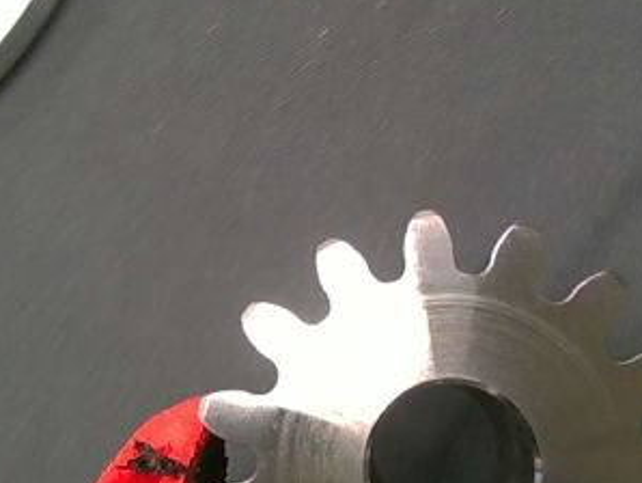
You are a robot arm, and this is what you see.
Pixel (158, 117) appears at a camera distance of 147 millimeters.
In this image, the depth of pixel (261, 212) is roughly 144 millimeters.
Going straight from pixel (373, 108) to pixel (391, 285) covers 72 millimeters.
Ranking pixel (373, 108) and pixel (222, 412) by depth, the farther comes out as pixel (373, 108).
